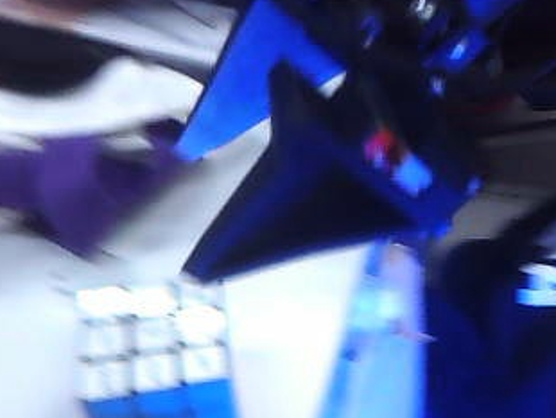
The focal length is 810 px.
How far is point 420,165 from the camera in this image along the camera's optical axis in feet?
0.68

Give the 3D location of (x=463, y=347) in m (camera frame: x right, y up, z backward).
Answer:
(0.208, -0.154, -0.893)

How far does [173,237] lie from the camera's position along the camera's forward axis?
45.0 cm

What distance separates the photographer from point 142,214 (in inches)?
18.28

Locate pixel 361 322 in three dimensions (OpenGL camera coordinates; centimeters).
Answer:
(4.5, -6.1, -43.7)

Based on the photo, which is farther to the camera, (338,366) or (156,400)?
(338,366)

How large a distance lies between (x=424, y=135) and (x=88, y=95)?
0.33 metres

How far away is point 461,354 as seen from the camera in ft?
2.93

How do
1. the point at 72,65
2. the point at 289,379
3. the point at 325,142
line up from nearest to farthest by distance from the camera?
the point at 325,142
the point at 289,379
the point at 72,65

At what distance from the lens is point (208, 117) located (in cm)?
31.4

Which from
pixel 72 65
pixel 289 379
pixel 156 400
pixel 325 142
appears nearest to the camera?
pixel 325 142

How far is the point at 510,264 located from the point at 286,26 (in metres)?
0.67

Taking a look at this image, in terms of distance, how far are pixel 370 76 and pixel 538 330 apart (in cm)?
71.5

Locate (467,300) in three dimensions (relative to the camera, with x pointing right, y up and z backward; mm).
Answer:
(217, -104, -917)

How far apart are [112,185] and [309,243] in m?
0.22

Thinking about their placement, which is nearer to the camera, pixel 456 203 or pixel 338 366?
pixel 456 203

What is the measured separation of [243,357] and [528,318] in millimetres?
559

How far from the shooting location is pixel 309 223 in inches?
9.46

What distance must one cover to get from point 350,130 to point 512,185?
1.40 metres

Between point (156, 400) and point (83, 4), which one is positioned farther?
point (83, 4)

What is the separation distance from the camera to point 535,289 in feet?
2.81

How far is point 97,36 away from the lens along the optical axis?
0.52 m

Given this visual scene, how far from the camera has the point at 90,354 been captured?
0.32m
